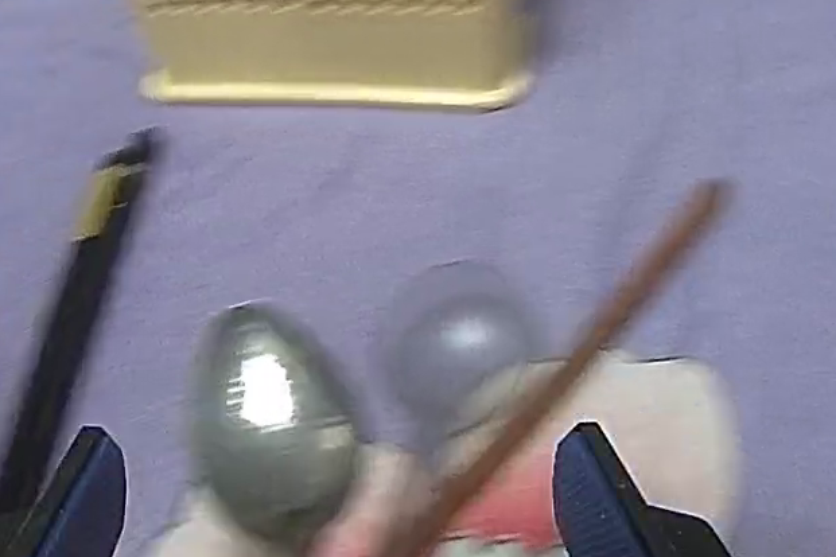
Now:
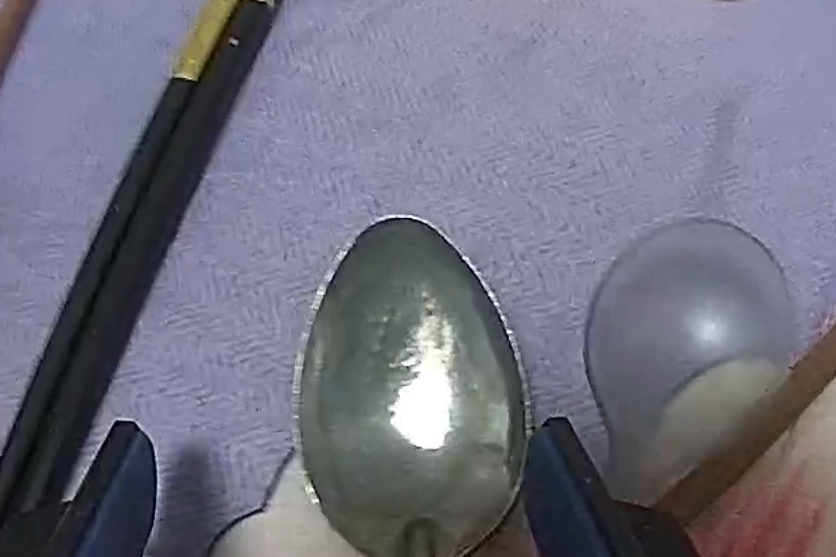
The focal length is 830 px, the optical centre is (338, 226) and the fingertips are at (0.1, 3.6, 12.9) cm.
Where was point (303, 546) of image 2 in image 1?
[209, 543]
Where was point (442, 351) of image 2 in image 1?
[281, 385]
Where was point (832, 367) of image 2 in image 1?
[590, 358]
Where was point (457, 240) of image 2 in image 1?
[296, 319]
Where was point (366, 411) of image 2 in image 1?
[236, 442]
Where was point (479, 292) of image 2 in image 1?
[314, 350]
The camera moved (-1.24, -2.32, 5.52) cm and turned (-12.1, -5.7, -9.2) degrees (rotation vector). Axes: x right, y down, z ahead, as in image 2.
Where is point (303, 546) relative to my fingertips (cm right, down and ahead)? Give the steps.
In image 1: (209, 543)
Lens distortion: large, but it has little effect on this depth
With the camera's turn undone = (209, 543) rotated by (12.1, 5.7, 9.2) degrees = (265, 336)
Disparity in y = 336 - 546 = -210 px
Pixels from centre = 336 - 226 = 110 px
Depth = (focal length × move down - pixels from centre × move ahead) / disparity = (830 × (-2.32) - 110 × 5.52) / (-210) = (-1925.6 - 607.2) / (-210) = -2532.8 / (-210) = 12.1 cm
Right of the camera ≈ -0.5 cm
Down from the camera ≈ 4.9 cm
From the fingertips = (right, down, depth) - fingertips = (-0.5, 4.9, 12.1) - (0.1, 3.6, 12.9) = (-0.6, 1.3, -0.8) cm
If I closed now, would that point be between the fingertips? maybe
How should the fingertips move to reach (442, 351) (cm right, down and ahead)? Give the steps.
In image 1: (281, 385)
Lens distortion: small
With the camera's turn undone = (281, 385) rotated by (12.1, 5.7, 9.2) degrees = (354, 204)
Disparity in y = 204 - 351 = -147 px
Pixels from centre = 204 - 226 = -22 px
Depth = (focal length × move down - pixels from centre × move ahead) / disparity = (830 × (-2.32) - (-22) × 5.52) / (-147) = (-1925.6 - (-121.44)) / (-147) = -1804.16 / (-147) = 12.3 cm
Right of the camera = (x - centre x) × depth / focal length = (442 - 338) × 12.3 / 830 = 1.5 cm
Down from the camera = (y - centre y) × depth / focal length = (351 - 226) × 12.3 / 830 = 1.9 cm
From the fingertips = (right, down, depth) - fingertips = (1.5, 1.9, 12.3) - (0.1, 3.6, 12.9) = (1.4, -1.7, -0.6) cm
If I closed now, would that point be between the fingertips? no
